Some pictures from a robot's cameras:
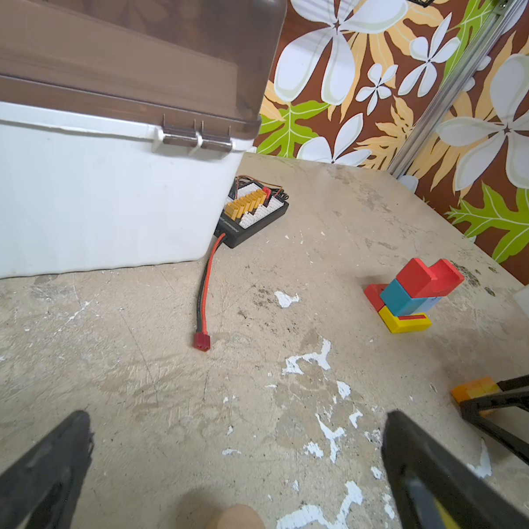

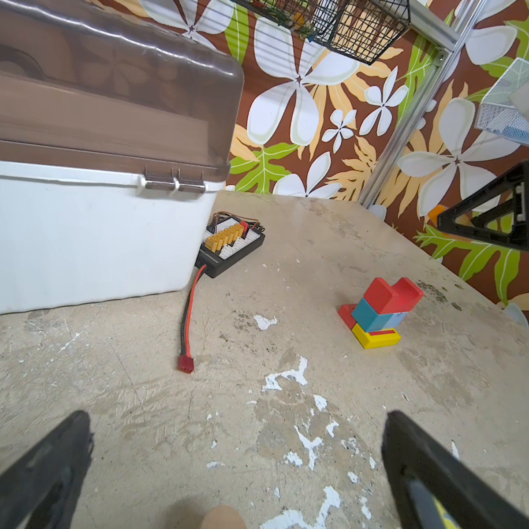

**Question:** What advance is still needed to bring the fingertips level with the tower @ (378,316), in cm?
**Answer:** About 22.3 centimetres, forward only.

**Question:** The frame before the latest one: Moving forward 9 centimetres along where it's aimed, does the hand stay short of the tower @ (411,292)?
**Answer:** Yes.

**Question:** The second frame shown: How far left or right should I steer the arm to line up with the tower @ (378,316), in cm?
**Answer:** That's 17.1 centimetres right.

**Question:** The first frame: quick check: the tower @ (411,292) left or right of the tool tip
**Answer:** From what I can see, right.

